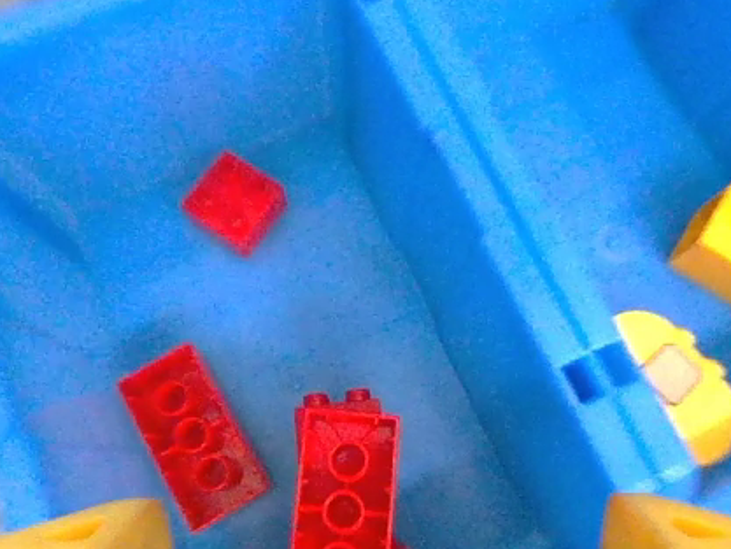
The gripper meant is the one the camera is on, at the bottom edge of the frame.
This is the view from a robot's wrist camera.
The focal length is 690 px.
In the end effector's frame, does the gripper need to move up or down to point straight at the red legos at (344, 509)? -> Down.
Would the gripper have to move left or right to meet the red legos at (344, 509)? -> Left.
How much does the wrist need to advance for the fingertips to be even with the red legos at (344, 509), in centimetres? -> 10.2 centimetres.
